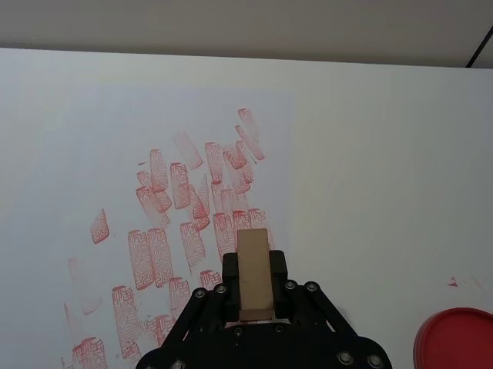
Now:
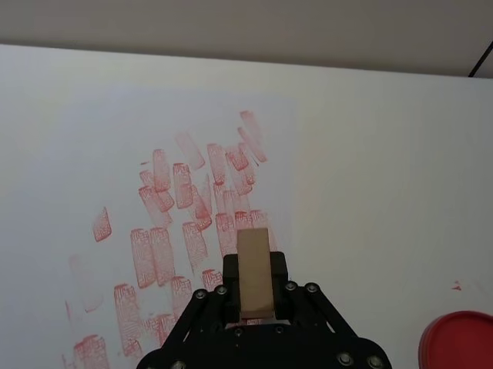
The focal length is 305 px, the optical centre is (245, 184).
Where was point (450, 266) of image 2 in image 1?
[446, 262]
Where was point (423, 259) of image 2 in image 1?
[419, 256]
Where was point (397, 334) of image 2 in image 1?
[393, 332]
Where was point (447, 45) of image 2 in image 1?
[444, 35]
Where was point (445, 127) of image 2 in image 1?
[443, 120]
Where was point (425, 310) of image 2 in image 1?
[421, 307]
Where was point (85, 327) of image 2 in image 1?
[83, 329]
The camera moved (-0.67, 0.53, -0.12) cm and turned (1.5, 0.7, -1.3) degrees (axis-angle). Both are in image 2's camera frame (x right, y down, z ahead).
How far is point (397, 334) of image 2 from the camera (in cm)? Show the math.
In image 1: (393, 332)
Lens distortion: small
Corrected for the turn = (393, 332) rotated by (-1.5, -0.7, 1.3) degrees = (387, 344)
Parallax in x = 387 - 397 = -10 px
Pixels from centre = 387 - 245 = 142 px
Depth = (focal length × move right - pixels from centre × move ahead) / parallax = (305 × (-0.67) - 142 × (-0.12)) / (-10) = (-204.35 - (-17.04)) / (-10) = -187.31 / (-10) = 18.7 cm
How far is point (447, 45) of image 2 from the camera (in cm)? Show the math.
In image 1: (444, 35)
Lens distortion: small
Corrected for the turn = (444, 35) rotated by (-1.5, -0.7, 1.3) degrees = (440, 50)
Parallax in x = 440 - 447 = -7 px, too small to triangulate
Depth ≈ 26.6 cm
